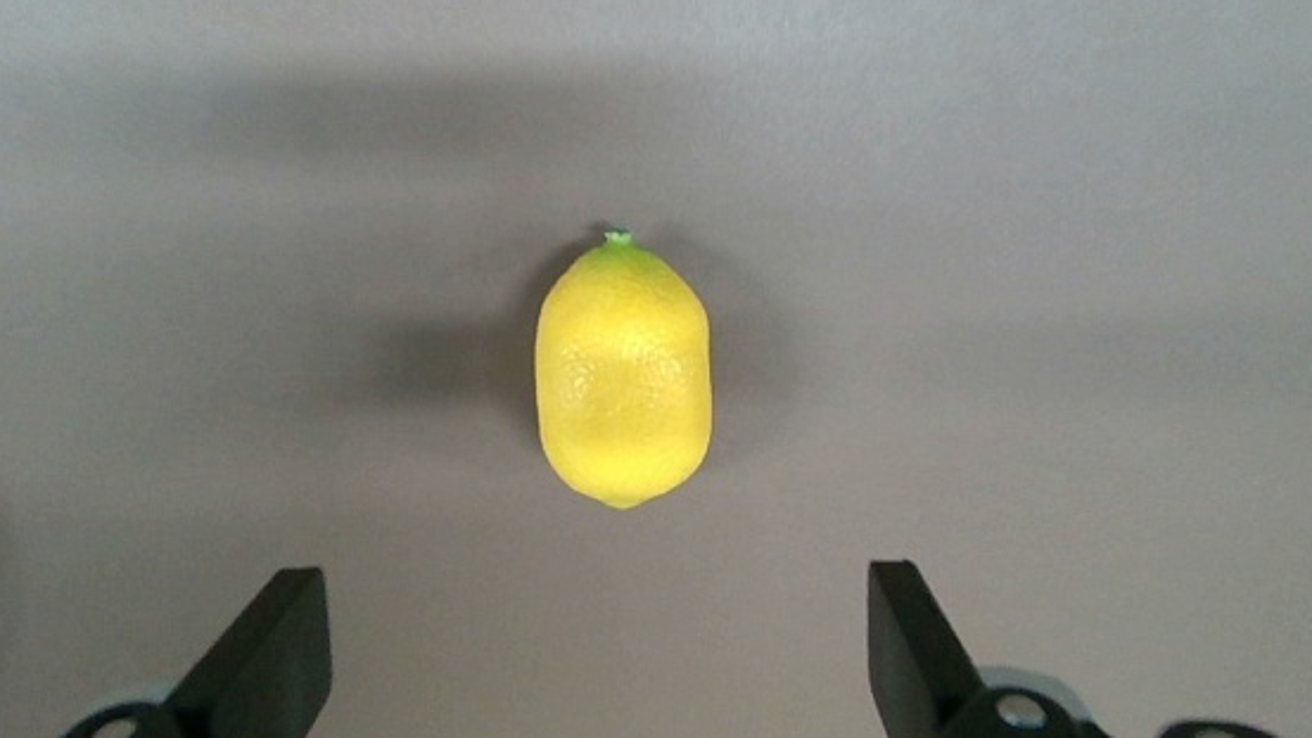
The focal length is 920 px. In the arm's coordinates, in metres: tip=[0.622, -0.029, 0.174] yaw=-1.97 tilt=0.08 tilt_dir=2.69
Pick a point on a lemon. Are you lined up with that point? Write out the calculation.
Lemon: at (620, 350)
Going straight down, the gripper lands at: (622, 362)
Gap right in the picture ≈ -0.002 m
Gap up in the picture ≈ 0.004 m
Picture right, in the arm's axes = (cos(yaw), sin(yaw)) = (cos(-1.97), sin(-1.97)) = (-0.389, -0.921)
Picture up, in the arm's axes = (-sin(yaw), cos(yaw)) = (0.921, -0.389)
Move = gap right × picture right + gap up × picture up = -0.002 × (-0.389, -0.921) + 0.004 × (0.921, -0.389) = (0.004, 0.000) m
New position = tip + move = (0.622, -0.029) + (0.004, 0.000) = (0.626, -0.029) m
Length of the move = √(0.004² + 0.000²) = 0.004 m
Lined up (within 0.02 m)? 0.004 < 0.02, so yes
